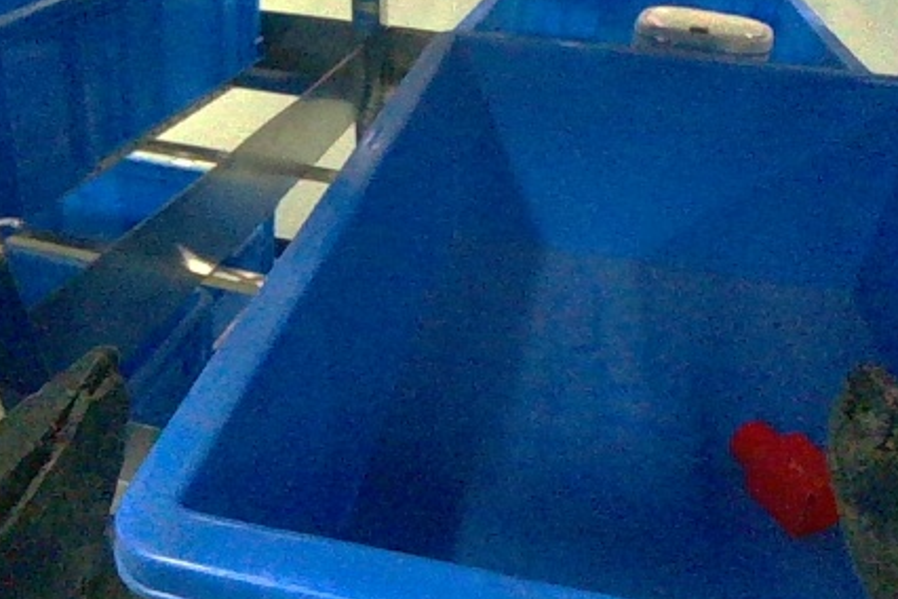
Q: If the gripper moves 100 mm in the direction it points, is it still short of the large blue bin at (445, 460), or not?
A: yes
